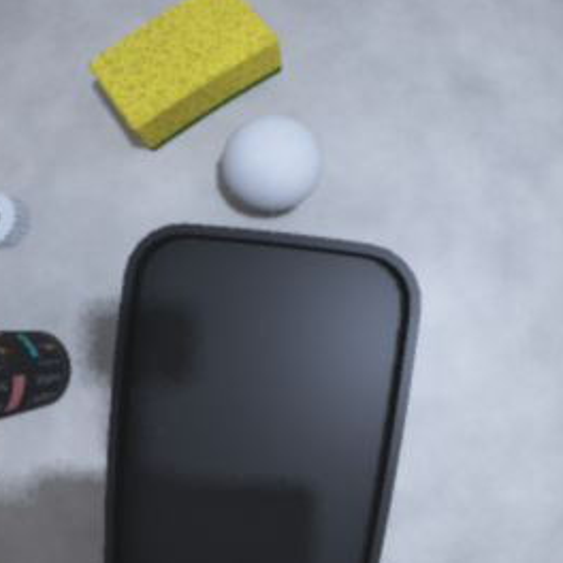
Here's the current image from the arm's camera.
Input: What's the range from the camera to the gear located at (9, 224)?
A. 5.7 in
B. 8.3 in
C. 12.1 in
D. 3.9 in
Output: C.
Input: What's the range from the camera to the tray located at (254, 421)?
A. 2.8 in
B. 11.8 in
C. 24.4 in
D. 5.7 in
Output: B.
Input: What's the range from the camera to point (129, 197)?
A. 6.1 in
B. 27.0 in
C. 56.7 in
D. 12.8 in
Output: D.
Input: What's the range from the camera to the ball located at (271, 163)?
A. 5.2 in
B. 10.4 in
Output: B.
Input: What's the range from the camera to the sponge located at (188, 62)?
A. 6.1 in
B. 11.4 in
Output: B.
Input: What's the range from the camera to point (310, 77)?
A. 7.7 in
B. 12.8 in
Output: B.
